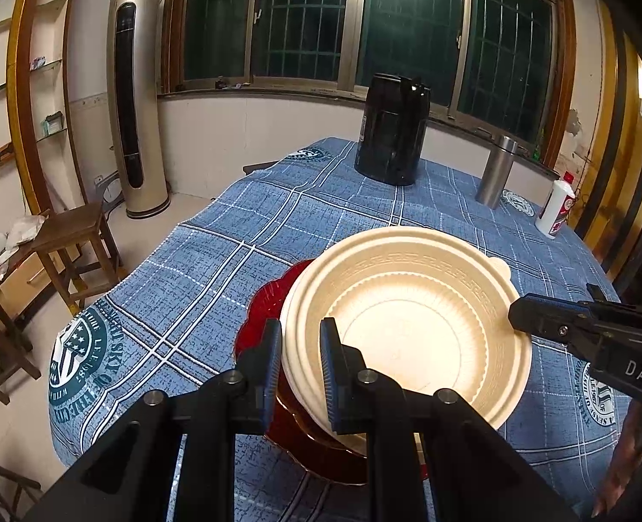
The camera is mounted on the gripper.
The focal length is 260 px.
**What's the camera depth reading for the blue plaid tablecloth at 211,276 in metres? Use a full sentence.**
Relative to the camera, the blue plaid tablecloth at 211,276 sits at a depth of 0.249 m.

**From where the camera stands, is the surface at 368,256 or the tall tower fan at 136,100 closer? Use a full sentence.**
In the comparison between the surface at 368,256 and the tall tower fan at 136,100, the closer to the camera is the surface at 368,256.

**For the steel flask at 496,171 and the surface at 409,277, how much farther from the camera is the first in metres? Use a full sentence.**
The distance from the camera to the steel flask at 496,171 exceeds that to the surface at 409,277 by 0.309 m.

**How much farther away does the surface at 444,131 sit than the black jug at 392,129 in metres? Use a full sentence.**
How much farther the surface at 444,131 is than the black jug at 392,129 from the camera: 0.686 m.

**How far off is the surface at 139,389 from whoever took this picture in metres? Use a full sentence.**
From the lens, the surface at 139,389 is about 0.146 m away.

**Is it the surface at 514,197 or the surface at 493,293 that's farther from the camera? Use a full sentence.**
Out of the surface at 514,197 and the surface at 493,293, the one further from the camera is the surface at 514,197.

